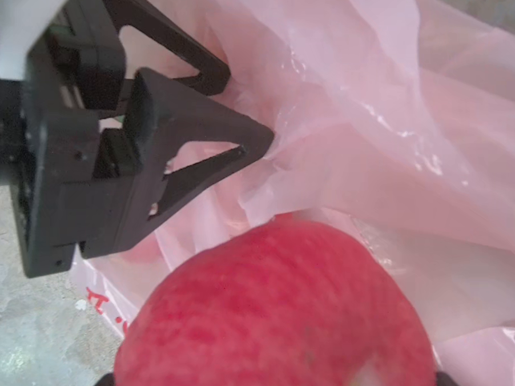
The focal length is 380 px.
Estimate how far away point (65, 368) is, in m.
0.26
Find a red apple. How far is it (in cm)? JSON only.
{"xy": [277, 365], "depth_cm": 6.7}
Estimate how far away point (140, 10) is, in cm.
16.7
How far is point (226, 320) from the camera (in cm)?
7.0
